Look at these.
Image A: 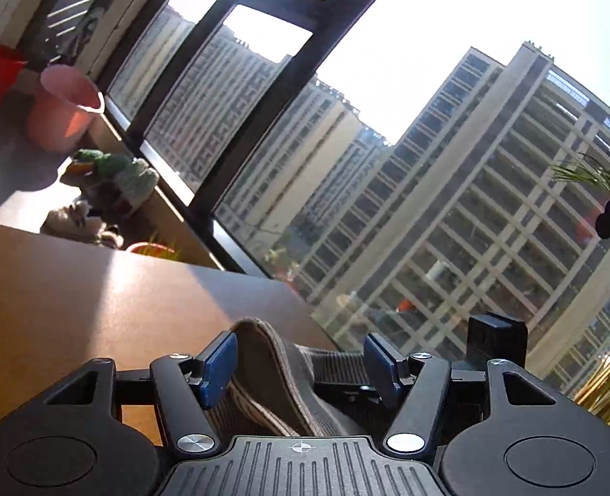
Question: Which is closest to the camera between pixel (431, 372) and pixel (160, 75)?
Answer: Depth-wise, of pixel (431, 372) and pixel (160, 75), the nearer is pixel (431, 372).

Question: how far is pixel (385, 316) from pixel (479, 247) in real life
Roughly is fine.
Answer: Pixel (479, 247) and pixel (385, 316) are 384mm apart.

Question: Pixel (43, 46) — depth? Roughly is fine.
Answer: The z-distance from the camera to pixel (43, 46) is 1382mm.

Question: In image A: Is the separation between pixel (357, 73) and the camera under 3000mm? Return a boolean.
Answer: True

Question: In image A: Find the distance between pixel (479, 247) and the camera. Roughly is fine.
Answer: Along the camera's viewing axis, pixel (479, 247) is 1016mm out.

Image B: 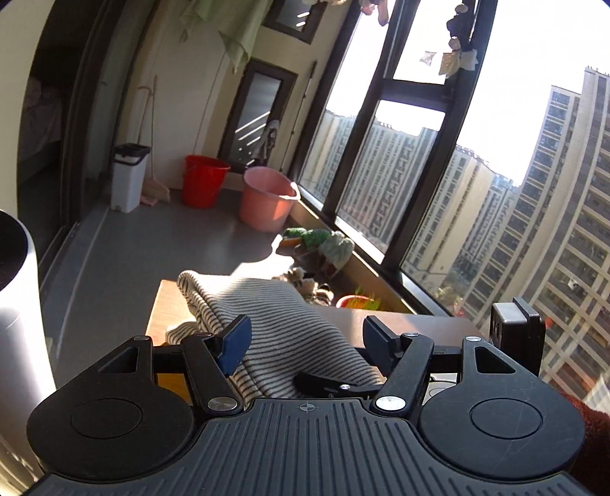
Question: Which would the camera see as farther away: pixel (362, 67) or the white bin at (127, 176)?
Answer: Comparing pixel (362, 67) with the white bin at (127, 176), the object at greater depth is pixel (362, 67).

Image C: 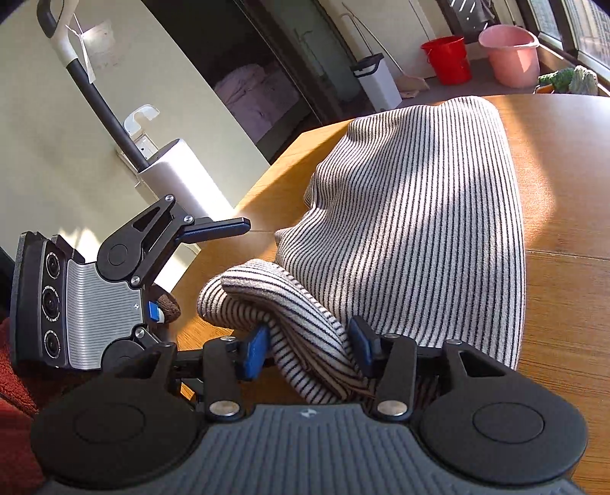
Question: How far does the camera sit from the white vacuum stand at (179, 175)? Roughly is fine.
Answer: Measured from the camera, the white vacuum stand at (179, 175) is 422mm away.

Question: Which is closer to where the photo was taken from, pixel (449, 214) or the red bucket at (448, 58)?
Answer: From the camera's viewpoint, the closer of pixel (449, 214) and the red bucket at (448, 58) is pixel (449, 214).

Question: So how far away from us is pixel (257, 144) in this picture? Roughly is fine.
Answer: Pixel (257, 144) sits 1864mm from the camera.

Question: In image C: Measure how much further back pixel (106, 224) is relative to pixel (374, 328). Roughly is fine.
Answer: Pixel (106, 224) is farther from the camera than pixel (374, 328) by 384mm.

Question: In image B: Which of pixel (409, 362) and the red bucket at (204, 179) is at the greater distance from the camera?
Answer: Out of pixel (409, 362) and the red bucket at (204, 179), the one further from the camera is the red bucket at (204, 179).

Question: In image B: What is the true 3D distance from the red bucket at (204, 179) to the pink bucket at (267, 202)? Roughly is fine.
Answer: Straight-line distance, the red bucket at (204, 179) to the pink bucket at (267, 202): 474mm.

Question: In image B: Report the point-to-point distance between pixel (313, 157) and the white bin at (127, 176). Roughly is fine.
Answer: Between pixel (313, 157) and the white bin at (127, 176), the distance is 1471mm.

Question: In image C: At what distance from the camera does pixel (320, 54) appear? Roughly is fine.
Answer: Pixel (320, 54) sits 1770mm from the camera.

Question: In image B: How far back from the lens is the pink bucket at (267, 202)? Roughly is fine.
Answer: Looking through the camera, the pink bucket at (267, 202) is about 1838mm away.

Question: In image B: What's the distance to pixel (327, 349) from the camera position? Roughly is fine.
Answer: From the lens, pixel (327, 349) is about 235mm away.

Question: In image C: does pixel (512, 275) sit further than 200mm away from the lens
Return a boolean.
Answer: False

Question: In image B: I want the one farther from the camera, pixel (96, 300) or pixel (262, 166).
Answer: Seen from the camera, of pixel (96, 300) and pixel (262, 166) the further one is pixel (262, 166).

